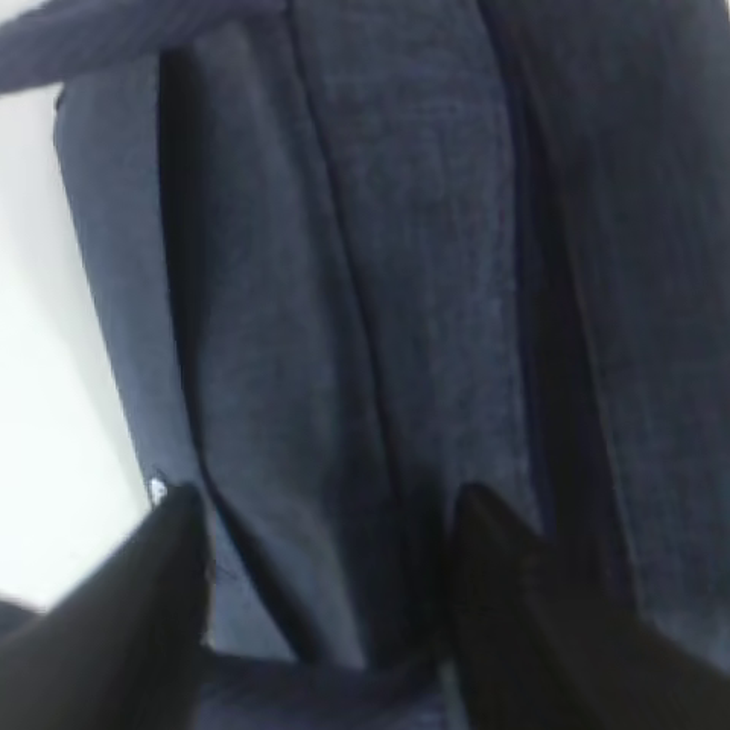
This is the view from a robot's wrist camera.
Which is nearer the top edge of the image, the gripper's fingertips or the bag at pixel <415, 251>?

The bag at pixel <415, 251> is closer to the top edge than the gripper's fingertips.

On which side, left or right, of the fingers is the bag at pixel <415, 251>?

Should be right.

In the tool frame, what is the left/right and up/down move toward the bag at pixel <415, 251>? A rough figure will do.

It's 1 centimeter to the right and 4 centimeters up.

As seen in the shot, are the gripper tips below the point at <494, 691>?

No.

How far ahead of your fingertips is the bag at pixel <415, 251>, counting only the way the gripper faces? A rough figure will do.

Close to 2 centimeters.

